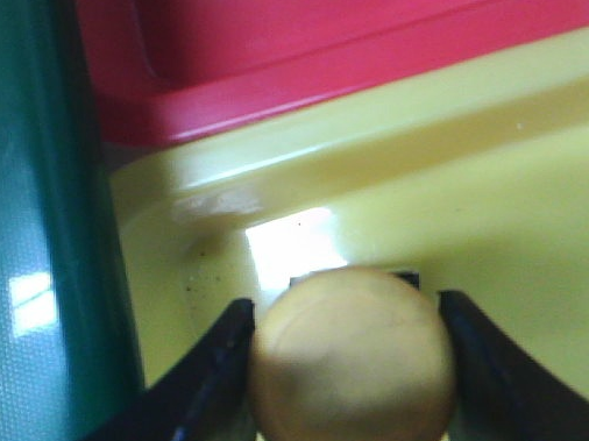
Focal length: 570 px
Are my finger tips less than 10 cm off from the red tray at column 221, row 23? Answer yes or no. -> No.
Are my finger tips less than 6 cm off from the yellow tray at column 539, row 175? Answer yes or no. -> No.
